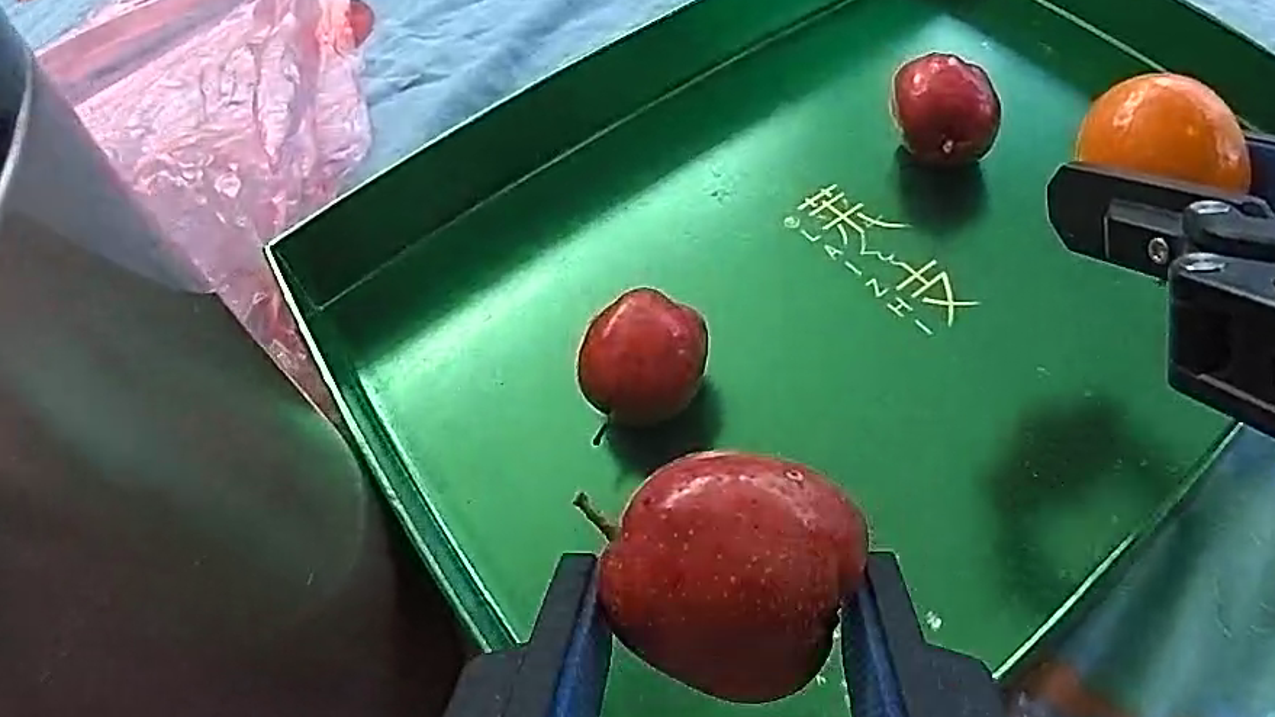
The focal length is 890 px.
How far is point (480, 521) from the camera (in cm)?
21.6
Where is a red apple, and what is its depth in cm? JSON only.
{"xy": [733, 595], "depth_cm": 10.1}
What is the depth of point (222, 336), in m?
0.140
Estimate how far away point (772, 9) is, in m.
0.308
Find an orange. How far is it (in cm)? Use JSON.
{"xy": [1161, 132], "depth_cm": 15.7}
